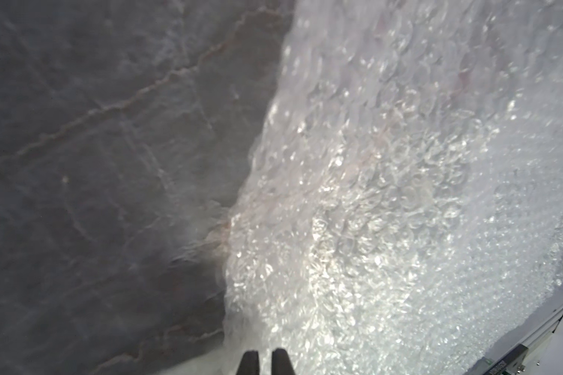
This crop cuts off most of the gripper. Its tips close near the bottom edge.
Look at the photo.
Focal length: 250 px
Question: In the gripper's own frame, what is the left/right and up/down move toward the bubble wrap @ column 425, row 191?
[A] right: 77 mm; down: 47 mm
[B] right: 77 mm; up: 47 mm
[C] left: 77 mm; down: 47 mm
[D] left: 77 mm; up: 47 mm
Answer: B

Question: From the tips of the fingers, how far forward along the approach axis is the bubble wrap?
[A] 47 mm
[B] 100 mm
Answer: A

